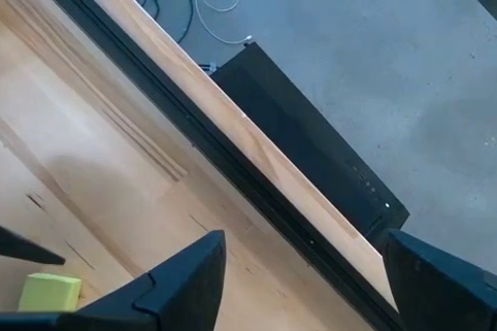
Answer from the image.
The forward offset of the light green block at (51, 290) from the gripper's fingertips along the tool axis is 8.2 cm.
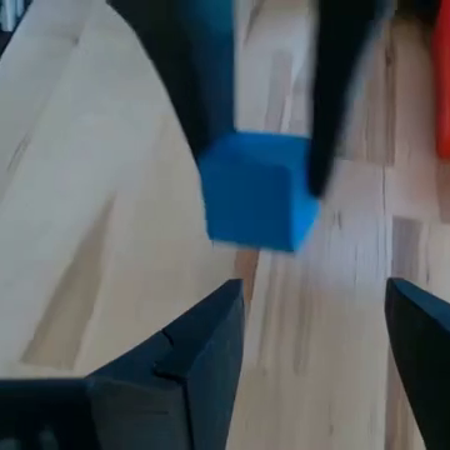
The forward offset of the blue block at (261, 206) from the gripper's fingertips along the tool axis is 2.0 cm.
